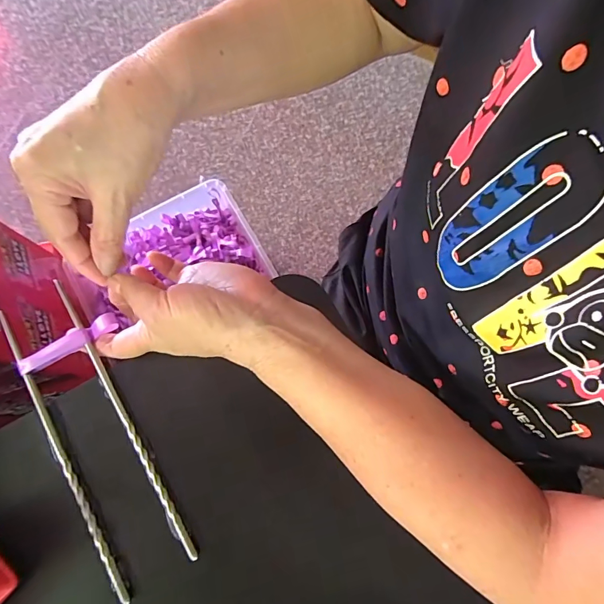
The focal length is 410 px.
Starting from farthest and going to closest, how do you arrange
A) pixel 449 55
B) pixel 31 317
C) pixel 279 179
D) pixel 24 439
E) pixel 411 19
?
1. pixel 279 179
2. pixel 31 317
3. pixel 24 439
4. pixel 411 19
5. pixel 449 55

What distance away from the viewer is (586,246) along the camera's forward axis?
193 millimetres

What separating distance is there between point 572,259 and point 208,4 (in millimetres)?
1594

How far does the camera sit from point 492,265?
232mm

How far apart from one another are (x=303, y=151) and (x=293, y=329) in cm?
107.6

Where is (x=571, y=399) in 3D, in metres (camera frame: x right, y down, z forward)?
(0.140, 0.051, 0.202)

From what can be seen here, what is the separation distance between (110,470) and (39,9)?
5.769 ft

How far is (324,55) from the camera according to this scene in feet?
1.046

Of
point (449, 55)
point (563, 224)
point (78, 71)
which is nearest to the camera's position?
point (563, 224)

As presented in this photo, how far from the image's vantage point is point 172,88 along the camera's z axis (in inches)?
9.54

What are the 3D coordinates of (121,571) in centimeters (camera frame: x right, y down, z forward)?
(-12.1, 18.1, 26.9)

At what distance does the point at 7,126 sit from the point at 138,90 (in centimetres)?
142.3

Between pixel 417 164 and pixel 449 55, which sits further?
pixel 417 164

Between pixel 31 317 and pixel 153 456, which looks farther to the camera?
pixel 31 317

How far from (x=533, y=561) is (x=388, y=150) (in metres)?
1.198

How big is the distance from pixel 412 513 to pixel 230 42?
30.0 cm

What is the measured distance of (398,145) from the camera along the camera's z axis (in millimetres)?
1240

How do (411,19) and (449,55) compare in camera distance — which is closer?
(449,55)

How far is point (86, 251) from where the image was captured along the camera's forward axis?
0.272 m

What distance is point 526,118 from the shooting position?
0.627 ft

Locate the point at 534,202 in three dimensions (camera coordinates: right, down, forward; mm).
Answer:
(119, -50, 206)

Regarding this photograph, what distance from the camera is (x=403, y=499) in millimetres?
225

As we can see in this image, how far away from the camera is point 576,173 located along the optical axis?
188mm
